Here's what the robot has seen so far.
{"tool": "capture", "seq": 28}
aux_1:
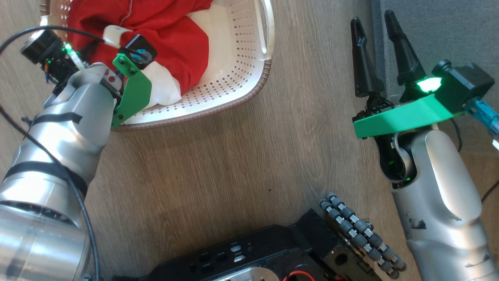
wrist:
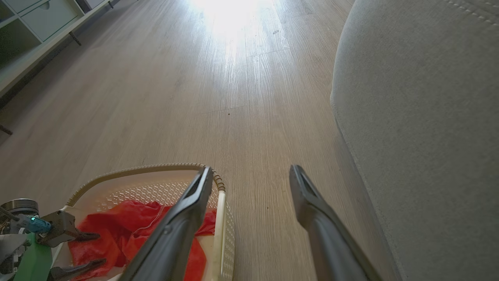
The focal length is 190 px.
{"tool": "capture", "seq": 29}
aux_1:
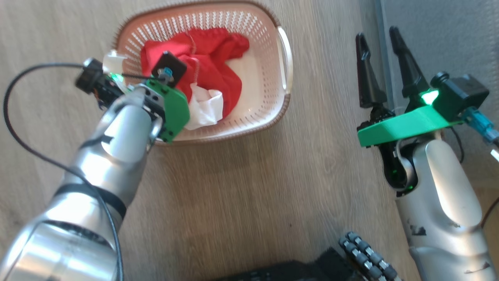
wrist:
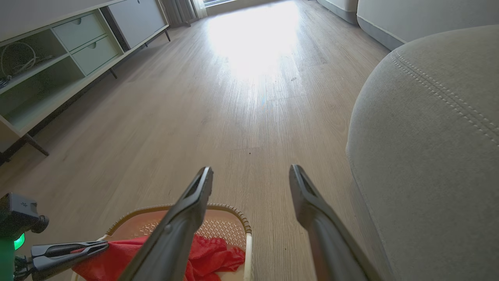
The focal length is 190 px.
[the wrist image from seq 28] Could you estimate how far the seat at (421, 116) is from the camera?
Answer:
Close to 0.172 meters.
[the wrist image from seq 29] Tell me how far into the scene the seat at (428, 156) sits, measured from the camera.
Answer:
I'd say 0.204 meters.
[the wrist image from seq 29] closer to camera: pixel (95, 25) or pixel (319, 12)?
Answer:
That would be pixel (95, 25).
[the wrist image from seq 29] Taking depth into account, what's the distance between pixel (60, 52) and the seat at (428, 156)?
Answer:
roughly 1.570 meters
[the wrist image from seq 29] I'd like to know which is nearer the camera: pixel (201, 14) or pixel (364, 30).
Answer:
The closer one is pixel (364, 30).
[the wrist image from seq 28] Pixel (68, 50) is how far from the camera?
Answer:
Maybe 1.389 meters.
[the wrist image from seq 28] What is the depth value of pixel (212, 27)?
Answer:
Somewhere near 1.046 meters.
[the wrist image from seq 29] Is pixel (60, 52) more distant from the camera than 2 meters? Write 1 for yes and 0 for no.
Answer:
0
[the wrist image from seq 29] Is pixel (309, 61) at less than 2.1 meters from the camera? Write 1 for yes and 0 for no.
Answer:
1
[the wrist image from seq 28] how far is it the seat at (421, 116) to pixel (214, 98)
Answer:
It comes to 0.583 meters.
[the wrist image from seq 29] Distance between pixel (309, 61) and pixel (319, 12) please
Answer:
The distance is about 1.044 meters.
